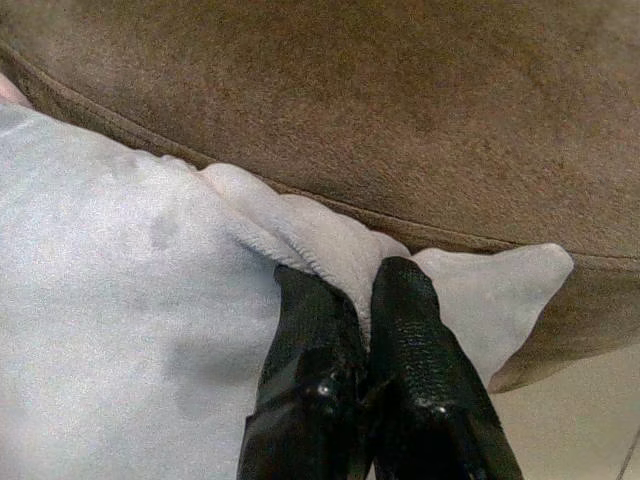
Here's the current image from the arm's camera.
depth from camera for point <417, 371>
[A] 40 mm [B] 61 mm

[B] 61 mm

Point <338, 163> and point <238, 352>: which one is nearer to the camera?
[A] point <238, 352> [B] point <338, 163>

[A] point <238, 352>

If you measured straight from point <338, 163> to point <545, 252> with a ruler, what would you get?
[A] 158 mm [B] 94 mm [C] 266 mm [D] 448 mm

[B] 94 mm

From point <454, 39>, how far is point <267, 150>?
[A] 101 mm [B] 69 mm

[A] 101 mm

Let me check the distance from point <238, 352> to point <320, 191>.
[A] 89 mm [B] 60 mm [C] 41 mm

[A] 89 mm

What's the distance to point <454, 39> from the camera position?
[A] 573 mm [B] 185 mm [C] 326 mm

[B] 185 mm

